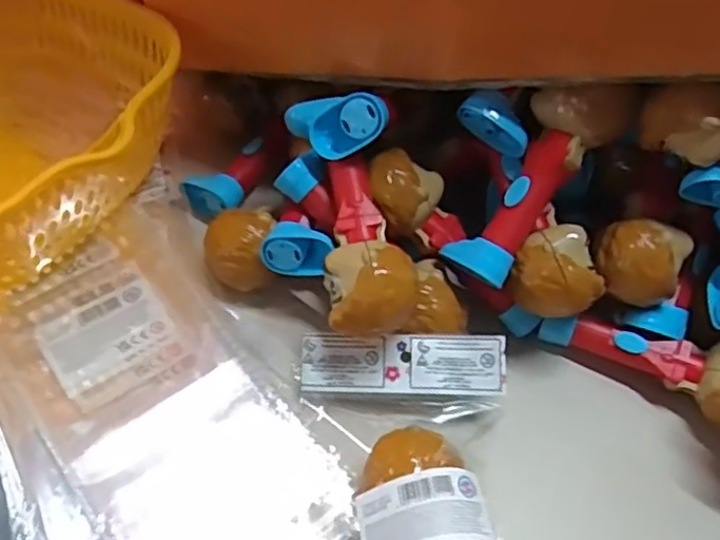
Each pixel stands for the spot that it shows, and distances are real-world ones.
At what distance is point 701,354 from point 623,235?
7.5 centimetres

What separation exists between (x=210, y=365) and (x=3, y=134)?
0.722 feet

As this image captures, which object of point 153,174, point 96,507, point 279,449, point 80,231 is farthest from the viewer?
point 153,174

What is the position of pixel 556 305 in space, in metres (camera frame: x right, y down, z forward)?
(0.097, 0.018, 0.345)

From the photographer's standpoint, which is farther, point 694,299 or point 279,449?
point 694,299

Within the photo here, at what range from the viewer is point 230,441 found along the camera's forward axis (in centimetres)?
32.6

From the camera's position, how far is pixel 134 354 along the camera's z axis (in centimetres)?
34.4

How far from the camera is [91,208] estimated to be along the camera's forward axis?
349mm

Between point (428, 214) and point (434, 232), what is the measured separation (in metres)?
0.01

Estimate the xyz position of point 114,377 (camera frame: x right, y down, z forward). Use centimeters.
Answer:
(-12.1, 5.3, 33.6)

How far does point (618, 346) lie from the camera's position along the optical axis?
1.190 ft

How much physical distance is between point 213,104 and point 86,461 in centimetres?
22.5

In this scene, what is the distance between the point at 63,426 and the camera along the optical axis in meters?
0.32

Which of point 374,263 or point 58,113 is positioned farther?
point 58,113

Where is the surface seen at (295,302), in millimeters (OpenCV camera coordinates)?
(-36, 18, 382)

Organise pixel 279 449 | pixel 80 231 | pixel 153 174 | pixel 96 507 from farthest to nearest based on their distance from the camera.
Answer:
pixel 153 174 > pixel 80 231 > pixel 279 449 > pixel 96 507

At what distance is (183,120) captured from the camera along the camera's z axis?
431 mm

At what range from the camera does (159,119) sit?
36.7 centimetres

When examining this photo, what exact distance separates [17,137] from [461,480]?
0.35m

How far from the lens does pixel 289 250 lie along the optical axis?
34.4 centimetres

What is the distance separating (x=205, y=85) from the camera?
16.69 inches

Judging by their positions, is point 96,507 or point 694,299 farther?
point 694,299
